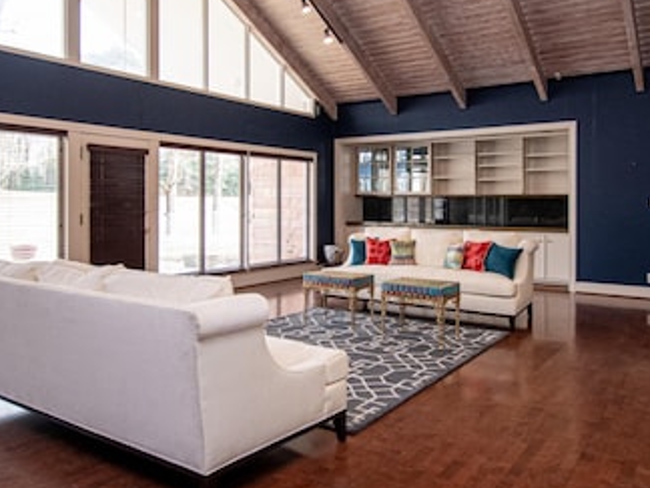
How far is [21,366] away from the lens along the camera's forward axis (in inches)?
129

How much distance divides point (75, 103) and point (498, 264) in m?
5.03

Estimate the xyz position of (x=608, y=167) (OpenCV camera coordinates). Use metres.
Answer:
(4.01, -1.09, 7.77)

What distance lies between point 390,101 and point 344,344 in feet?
17.9

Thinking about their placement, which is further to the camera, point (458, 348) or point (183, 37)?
point (183, 37)

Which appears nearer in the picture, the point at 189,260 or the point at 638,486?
the point at 638,486

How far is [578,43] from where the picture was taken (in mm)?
7176

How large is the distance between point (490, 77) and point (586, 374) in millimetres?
5513

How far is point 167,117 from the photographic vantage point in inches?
293

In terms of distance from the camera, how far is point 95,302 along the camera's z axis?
2.70 meters

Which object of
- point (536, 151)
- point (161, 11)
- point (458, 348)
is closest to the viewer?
point (458, 348)

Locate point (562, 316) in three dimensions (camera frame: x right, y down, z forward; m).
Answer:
(2.71, 0.80, 6.39)

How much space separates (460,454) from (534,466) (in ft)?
1.19

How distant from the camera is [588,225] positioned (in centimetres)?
796

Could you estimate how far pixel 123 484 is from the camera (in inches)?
108

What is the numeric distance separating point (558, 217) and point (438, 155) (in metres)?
2.27

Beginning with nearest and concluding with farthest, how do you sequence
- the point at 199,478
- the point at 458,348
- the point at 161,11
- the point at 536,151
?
the point at 199,478, the point at 458,348, the point at 161,11, the point at 536,151

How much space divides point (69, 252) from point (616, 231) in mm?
7086

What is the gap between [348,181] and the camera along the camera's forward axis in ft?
34.6

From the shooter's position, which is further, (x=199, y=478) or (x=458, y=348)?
(x=458, y=348)

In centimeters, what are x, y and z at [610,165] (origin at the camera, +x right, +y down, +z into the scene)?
(403, -112, 775)

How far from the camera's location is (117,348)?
2.64 meters

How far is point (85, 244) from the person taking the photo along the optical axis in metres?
6.54
